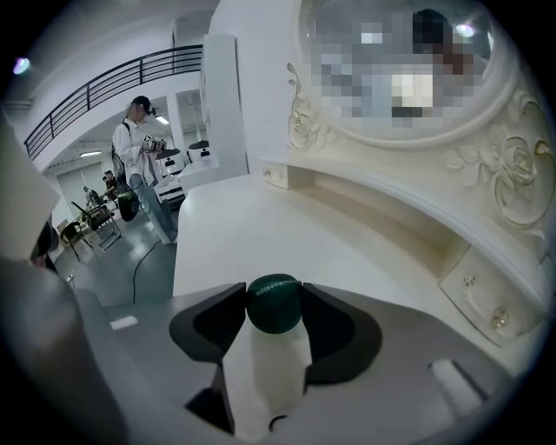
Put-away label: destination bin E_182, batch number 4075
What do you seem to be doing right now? Gripping a round dark green object over a white tabletop
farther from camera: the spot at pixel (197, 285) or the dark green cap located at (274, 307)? The spot at pixel (197, 285)
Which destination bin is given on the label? The destination bin is E_182.
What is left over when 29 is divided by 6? 5
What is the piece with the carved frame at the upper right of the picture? A mirror, with its glass pixelated
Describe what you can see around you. A gripper holds a round dark green object above a white dressing table with an ornate oval mirror, whose glass is pixelated. To the left is a large bright room with a person in a white top and dark cap, some chairs and a balcony with a dark railing.
